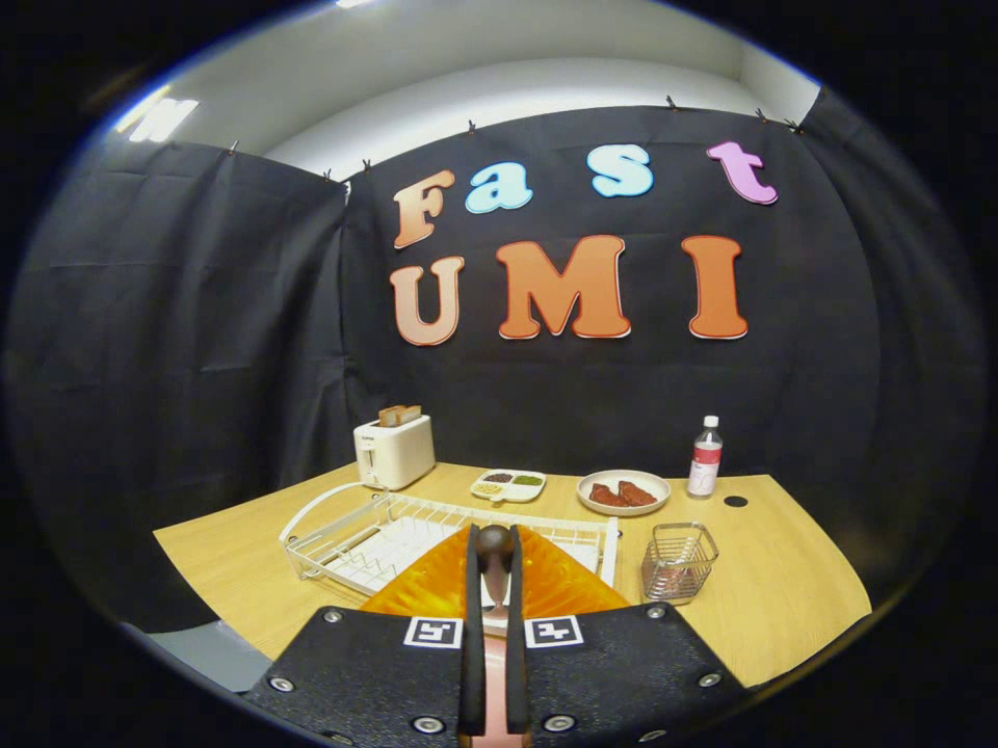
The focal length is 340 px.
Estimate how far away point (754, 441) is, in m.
0.628
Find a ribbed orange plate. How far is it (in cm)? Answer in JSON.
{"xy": [560, 585], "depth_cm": 8.9}
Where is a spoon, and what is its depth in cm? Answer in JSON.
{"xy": [495, 551], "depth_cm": 11.6}
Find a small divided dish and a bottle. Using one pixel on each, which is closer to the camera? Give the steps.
Small divided dish: at (508, 484), depth ≈ 68.8 cm
Bottle: at (705, 458), depth ≈ 53.8 cm
Depths: 53.8 < 68.8
Closer to the camera: bottle
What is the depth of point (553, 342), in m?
0.824
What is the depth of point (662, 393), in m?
0.721
